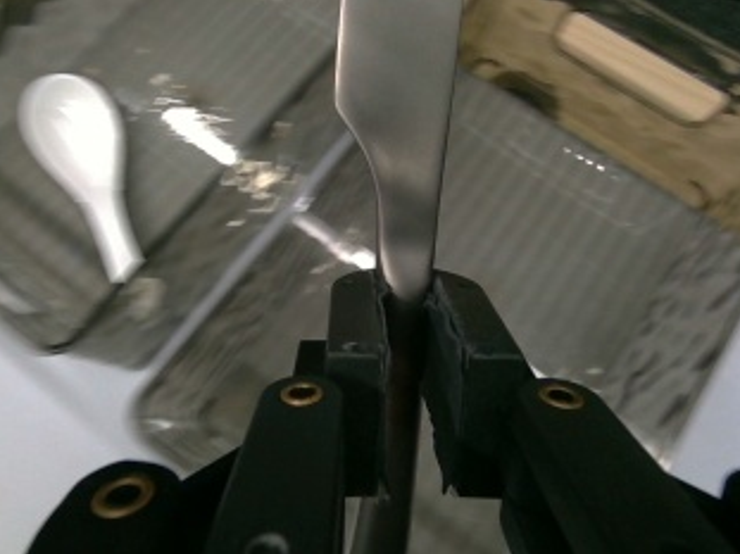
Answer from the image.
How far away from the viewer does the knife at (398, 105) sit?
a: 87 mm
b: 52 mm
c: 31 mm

a: 87 mm

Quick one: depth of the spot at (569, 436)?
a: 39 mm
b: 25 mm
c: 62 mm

c: 62 mm

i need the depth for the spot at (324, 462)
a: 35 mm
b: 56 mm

b: 56 mm

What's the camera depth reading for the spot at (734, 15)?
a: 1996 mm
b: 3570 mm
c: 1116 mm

c: 1116 mm

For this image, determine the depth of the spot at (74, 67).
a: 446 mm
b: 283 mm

b: 283 mm

